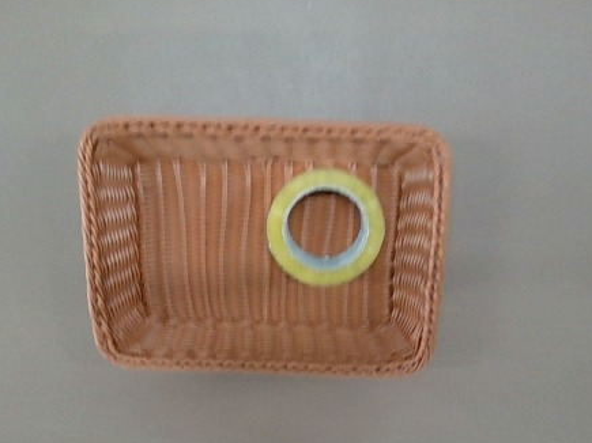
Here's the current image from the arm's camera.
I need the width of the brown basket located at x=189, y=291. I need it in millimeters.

Just about 240 mm.

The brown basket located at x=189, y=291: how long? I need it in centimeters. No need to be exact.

Roughly 34 cm.

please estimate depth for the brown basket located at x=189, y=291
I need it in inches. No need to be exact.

About 23 in.

